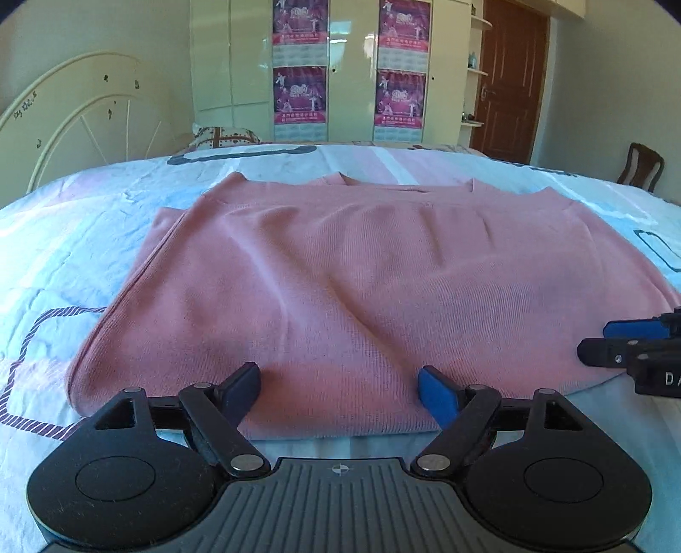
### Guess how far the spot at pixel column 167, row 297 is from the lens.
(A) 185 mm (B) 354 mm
(A) 185 mm

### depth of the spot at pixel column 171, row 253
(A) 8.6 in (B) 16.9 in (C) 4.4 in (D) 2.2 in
(A) 8.6 in

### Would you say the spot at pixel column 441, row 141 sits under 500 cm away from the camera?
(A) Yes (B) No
(A) Yes

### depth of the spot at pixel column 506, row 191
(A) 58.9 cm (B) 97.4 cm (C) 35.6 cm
(C) 35.6 cm

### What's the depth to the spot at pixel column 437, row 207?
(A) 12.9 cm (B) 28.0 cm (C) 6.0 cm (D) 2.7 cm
(B) 28.0 cm

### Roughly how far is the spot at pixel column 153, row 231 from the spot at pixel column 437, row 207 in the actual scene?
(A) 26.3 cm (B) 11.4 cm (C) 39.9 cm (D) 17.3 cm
(A) 26.3 cm

